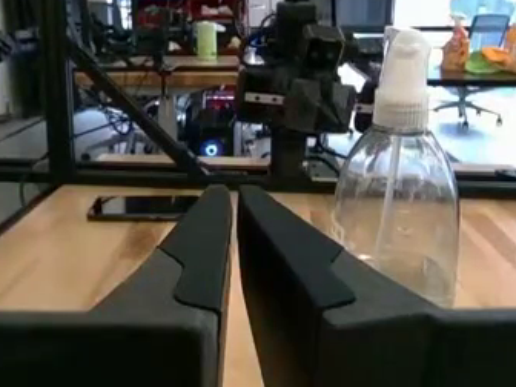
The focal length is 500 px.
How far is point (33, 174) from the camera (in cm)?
80.6
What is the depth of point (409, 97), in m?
0.29
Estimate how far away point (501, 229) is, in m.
0.60
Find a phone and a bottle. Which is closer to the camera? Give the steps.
Phone: at (112, 209), depth: about 68.8 cm
Bottle: at (395, 212), depth: about 29.5 cm
Comparison: 29.5 < 68.8
Closer: bottle
